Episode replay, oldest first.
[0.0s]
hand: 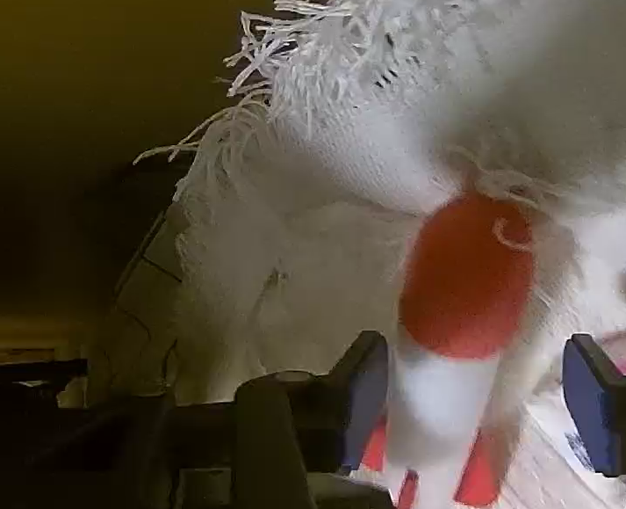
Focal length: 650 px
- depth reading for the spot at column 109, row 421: 8.3 cm
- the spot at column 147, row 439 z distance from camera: 7.9 cm
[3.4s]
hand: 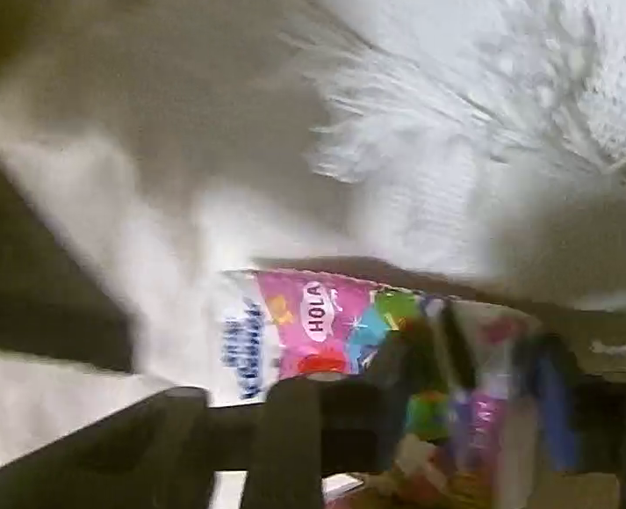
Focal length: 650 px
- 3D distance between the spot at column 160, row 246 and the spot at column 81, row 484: 17.5 cm
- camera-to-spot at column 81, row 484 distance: 6.9 cm
